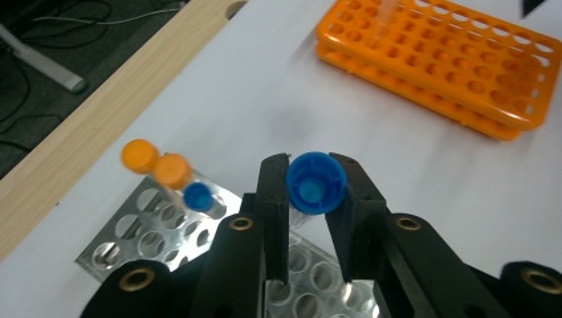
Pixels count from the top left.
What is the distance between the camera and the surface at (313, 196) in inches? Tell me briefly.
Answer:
Looks like 3.3 inches.
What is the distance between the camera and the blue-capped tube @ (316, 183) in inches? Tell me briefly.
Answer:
Looks like 3.3 inches.
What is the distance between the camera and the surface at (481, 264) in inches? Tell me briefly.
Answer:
Looks like 10.3 inches.
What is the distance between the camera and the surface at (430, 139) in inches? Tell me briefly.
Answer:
Looks like 12.4 inches.
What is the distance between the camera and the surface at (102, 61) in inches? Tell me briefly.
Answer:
Looks like 49.4 inches.
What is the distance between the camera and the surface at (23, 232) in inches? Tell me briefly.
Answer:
Looks like 12.1 inches.
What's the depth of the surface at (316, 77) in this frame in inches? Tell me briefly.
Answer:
Around 13.9 inches.
